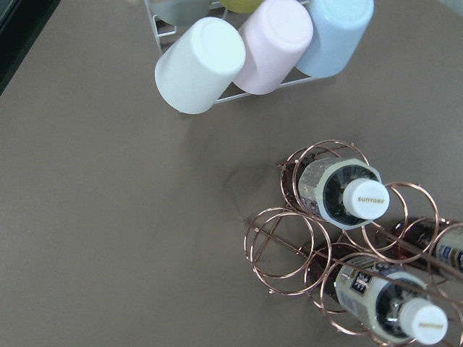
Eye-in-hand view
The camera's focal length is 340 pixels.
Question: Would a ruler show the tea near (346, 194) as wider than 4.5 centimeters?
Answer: yes

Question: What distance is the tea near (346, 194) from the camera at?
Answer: around 29.8 centimeters

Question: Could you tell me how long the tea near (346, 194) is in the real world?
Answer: around 9.4 centimeters

